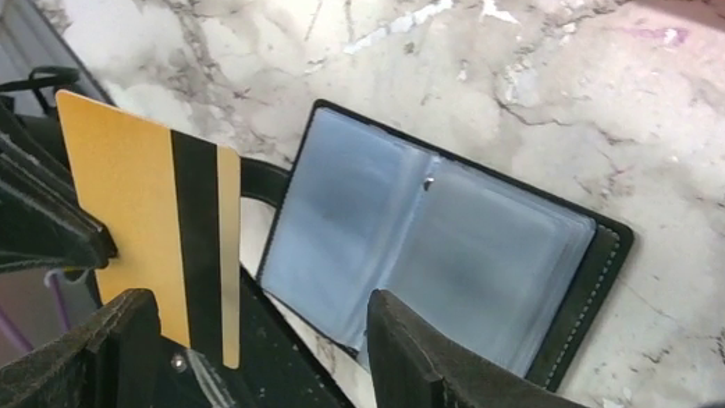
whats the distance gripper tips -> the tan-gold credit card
4.1 cm
